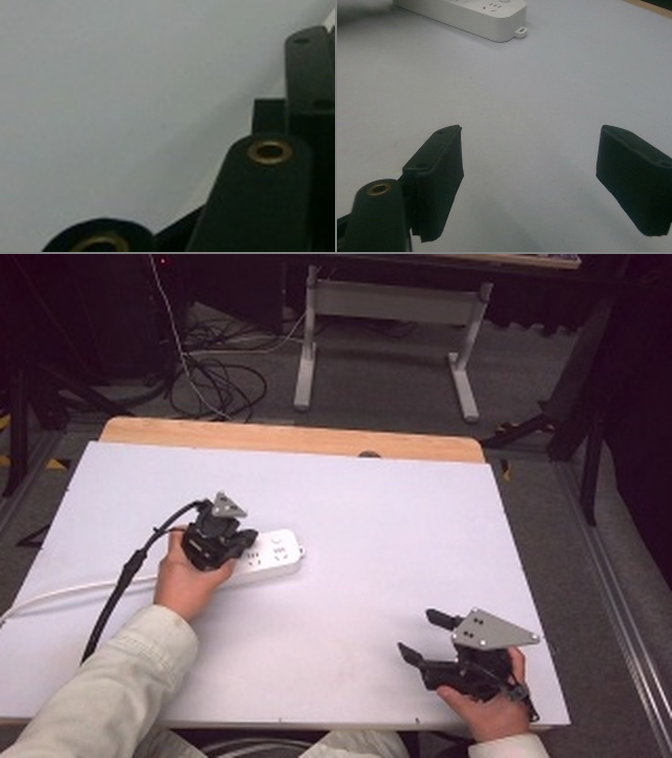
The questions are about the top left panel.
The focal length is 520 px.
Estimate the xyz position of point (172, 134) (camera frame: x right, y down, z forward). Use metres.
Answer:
(0.002, 0.002, 0.146)

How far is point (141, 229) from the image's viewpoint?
6.8 centimetres

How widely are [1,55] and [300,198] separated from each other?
0.412 ft

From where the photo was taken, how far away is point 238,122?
14.3cm

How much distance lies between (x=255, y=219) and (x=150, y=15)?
11.2 cm

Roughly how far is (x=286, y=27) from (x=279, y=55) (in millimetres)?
10

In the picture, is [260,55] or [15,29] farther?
[15,29]

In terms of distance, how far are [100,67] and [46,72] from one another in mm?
16

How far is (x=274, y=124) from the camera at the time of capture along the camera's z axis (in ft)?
0.29

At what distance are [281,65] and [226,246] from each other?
97 millimetres

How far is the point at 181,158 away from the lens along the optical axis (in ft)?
0.47

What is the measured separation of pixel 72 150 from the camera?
150 millimetres

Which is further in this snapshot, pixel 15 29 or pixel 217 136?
pixel 15 29

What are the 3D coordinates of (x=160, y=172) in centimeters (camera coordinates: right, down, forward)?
(-0.1, 1.2, 14.2)

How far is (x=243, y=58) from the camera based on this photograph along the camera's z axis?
0.494 feet

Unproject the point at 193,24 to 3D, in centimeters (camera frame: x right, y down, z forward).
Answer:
(0.8, -3.1, 15.9)

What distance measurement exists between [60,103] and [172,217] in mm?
47

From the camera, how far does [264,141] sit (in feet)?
0.25

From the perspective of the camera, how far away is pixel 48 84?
0.526 feet

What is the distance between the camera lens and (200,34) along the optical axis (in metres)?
0.16
